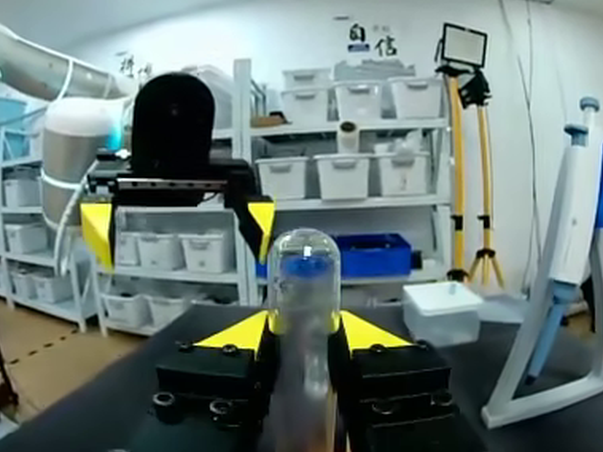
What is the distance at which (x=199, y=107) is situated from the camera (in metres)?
0.239

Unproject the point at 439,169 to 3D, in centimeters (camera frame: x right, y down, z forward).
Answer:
(86.0, -33.9, 194.3)

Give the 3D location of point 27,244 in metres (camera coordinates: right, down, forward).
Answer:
(-2.482, 0.240, 2.306)

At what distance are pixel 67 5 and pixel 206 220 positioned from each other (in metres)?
2.238

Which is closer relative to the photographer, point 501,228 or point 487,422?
point 487,422

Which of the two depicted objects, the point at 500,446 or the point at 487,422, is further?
the point at 487,422

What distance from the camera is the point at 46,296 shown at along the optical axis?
7.379ft

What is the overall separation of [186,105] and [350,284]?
5.931ft

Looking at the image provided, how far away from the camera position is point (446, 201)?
170.3 cm

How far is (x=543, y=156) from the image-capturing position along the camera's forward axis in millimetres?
2042

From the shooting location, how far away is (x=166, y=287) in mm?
2279

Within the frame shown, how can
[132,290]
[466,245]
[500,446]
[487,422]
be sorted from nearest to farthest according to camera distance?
[500,446], [487,422], [466,245], [132,290]

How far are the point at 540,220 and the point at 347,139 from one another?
66.59 inches

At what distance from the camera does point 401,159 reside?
5.570ft

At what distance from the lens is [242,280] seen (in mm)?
1914

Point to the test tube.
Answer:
[303, 257]

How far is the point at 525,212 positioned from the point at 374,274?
53.29 inches

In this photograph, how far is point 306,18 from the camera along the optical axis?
222.3cm
